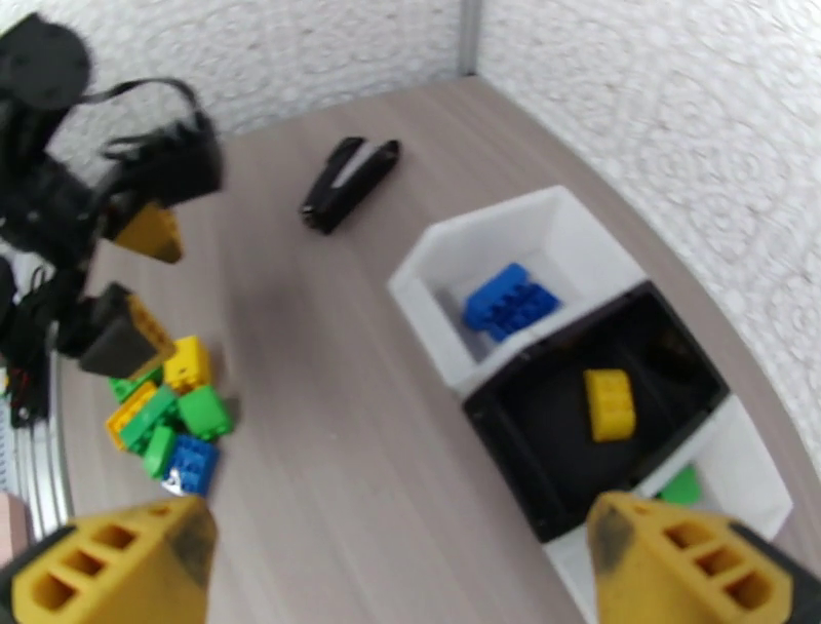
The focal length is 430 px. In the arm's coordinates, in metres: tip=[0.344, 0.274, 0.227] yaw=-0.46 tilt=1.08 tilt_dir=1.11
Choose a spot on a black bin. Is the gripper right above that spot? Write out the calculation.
Black bin: pixel (535, 422)
Going straight down, the gripper lands at: (410, 559)
Gap right in the picture ≈ 0.100 m
Gap up in the picture ≈ 0.104 m
Picture right, in the arm's axes = (cos(yaw), sin(yaw)) = (cos(-0.46), sin(-0.46)) = (0.896, -0.444)
Picture up, in the arm's axes = (-sin(yaw), cos(yaw)) = (0.444, 0.896)
Move = gap right × picture right + gap up × picture up = 0.100 × (0.896, -0.444) + 0.104 × (0.444, 0.896) = (0.136, 0.049) m
Target = tip + move = (0.344, 0.274) + (0.136, 0.049) = (0.480, 0.323) m
Length of the move = √(0.136² + 0.049²) = 0.145 m
Lined up (within 0.02 m)? 0.145 ≥ 0.02, so no
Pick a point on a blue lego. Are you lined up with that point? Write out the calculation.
Blue lego: pixel (509, 301)
Going straight down, the gripper lands at: (410, 559)
Gap right in the picture ≈ 0.086 m
Gap up in the picture ≈ 0.205 m
Picture right, in the arm's axes = (cos(yaw), sin(yaw)) = (cos(-0.46), sin(-0.46)) = (0.896, -0.444)
Picture up, in the arm's axes = (-sin(yaw), cos(yaw)) = (0.444, 0.896)
Move = gap right × picture right + gap up × picture up = 0.086 × (0.896, -0.444) + 0.205 × (0.444, 0.896) = (0.168, 0.145) m
Target = tip + move = (0.344, 0.274) + (0.168, 0.145) = (0.512, 0.419) m
Length of the move = √(0.168² + 0.145²) = 0.222 m
Lined up (within 0.02 m)? 0.222 ≥ 0.02, so no
